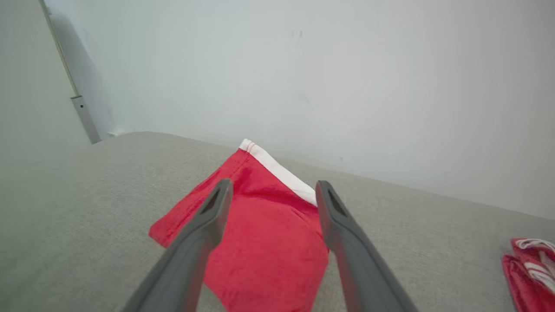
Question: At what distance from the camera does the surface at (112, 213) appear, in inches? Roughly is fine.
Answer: 12in

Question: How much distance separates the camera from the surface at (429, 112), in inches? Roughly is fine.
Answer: 18in

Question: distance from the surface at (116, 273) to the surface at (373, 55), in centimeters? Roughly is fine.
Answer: 55cm

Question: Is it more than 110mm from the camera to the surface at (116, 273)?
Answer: yes

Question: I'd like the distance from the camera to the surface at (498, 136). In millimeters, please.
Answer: 414mm

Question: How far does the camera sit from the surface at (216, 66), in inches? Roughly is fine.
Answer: 24in

